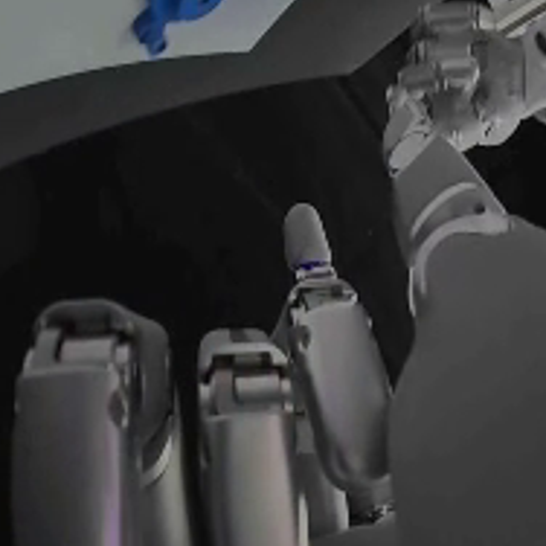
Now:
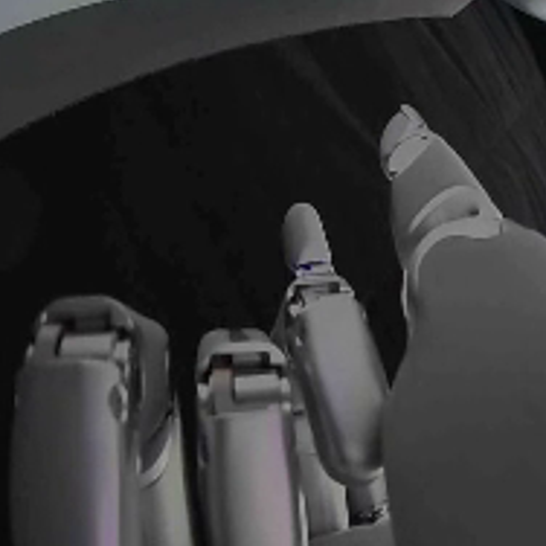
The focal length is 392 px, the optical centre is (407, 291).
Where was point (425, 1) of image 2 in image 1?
[315, 62]
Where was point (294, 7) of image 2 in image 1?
[145, 89]
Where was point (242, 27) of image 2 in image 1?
[81, 120]
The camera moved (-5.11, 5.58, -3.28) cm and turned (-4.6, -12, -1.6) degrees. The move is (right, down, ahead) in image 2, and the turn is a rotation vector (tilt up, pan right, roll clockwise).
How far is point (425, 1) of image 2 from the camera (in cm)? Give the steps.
Match in image 1: (315, 62)
Lens distortion: too large to triangulate
Depth by eye ≈ 58.7 cm
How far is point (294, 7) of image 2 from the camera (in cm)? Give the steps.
Match in image 1: (145, 89)
Lens distortion: too large to triangulate
Depth by eye ≈ 34.2 cm
